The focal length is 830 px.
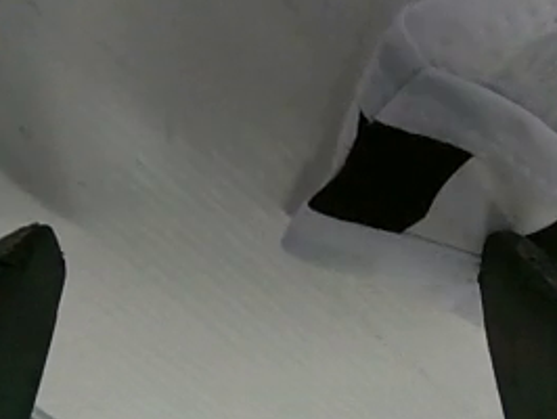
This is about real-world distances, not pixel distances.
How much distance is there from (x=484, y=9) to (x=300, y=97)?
33mm

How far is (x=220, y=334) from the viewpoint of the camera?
7.05 inches

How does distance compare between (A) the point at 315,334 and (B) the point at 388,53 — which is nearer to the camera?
(B) the point at 388,53

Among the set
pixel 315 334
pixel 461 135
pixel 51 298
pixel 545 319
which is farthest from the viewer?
pixel 315 334

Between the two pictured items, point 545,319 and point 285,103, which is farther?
point 285,103

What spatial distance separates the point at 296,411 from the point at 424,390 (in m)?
0.031

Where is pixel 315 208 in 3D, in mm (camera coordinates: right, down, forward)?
(7, 0, 150)

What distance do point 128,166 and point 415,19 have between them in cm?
5.9

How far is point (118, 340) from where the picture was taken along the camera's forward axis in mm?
186

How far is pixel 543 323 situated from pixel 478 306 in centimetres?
4.8

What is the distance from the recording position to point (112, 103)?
140 mm

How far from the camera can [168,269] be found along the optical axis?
16.7 cm

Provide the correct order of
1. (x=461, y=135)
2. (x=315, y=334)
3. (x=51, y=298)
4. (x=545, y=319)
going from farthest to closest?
(x=315, y=334) > (x=51, y=298) > (x=461, y=135) > (x=545, y=319)

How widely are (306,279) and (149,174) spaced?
0.038 meters

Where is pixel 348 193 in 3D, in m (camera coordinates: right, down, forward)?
(0.013, -0.003, 0.147)

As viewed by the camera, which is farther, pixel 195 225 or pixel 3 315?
pixel 195 225

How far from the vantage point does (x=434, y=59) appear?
0.412 feet

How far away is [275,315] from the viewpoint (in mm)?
172

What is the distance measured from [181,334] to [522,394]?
0.080 meters

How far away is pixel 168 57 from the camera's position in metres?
0.132

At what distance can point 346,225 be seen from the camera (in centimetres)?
15.2

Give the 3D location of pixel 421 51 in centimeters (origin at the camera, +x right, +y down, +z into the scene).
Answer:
(2.2, -2.4, 12.5)

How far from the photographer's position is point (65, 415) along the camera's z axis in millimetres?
211
